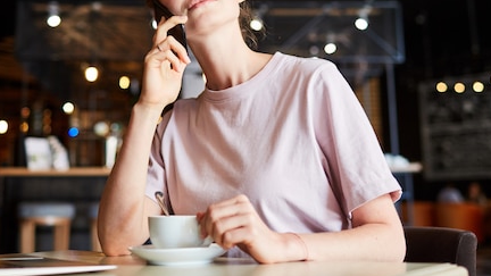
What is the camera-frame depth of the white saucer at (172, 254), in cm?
94.7
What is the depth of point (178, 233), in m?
0.971
